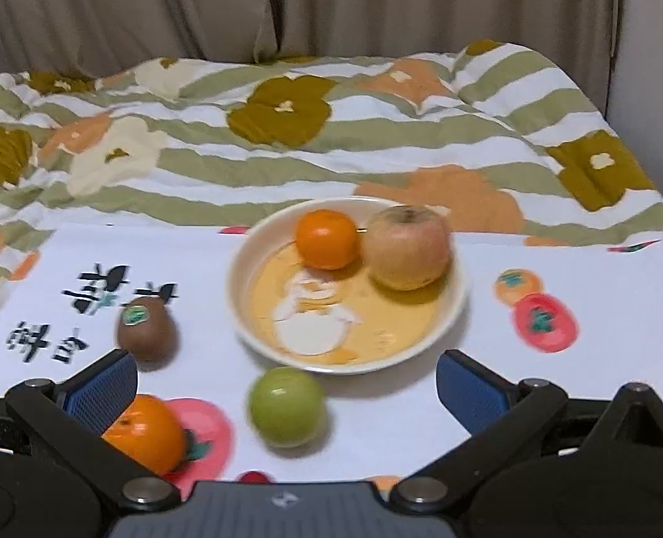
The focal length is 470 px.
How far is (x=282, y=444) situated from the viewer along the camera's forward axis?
0.290 meters

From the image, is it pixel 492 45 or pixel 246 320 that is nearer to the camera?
pixel 246 320

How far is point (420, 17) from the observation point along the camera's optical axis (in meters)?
1.226

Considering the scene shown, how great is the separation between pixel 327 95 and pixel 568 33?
0.852m

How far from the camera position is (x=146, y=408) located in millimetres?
283

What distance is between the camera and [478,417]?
0.372 feet

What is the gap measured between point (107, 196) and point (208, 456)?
0.738 m

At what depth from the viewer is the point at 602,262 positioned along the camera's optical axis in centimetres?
41.2

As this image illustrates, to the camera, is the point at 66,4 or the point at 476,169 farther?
the point at 66,4

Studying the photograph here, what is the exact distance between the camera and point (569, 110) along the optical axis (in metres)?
0.912

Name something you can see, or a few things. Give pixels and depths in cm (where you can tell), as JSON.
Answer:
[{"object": "apple", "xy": [408, 247], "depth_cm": 35.6}, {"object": "kiwi", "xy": [146, 328], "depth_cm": 34.7}, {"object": "bowl", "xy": [454, 296], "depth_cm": 36.2}, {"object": "cloth", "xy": [589, 391]}]

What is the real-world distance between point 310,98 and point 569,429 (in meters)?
1.008

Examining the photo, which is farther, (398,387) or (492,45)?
(492,45)

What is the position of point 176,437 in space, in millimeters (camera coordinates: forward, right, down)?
(284, -100, 113)

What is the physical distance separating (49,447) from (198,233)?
17.34 inches

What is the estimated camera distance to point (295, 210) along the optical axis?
0.445m

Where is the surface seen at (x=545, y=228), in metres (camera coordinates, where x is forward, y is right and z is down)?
(0.703, 0.350, -0.062)

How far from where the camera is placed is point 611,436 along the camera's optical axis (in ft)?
0.224
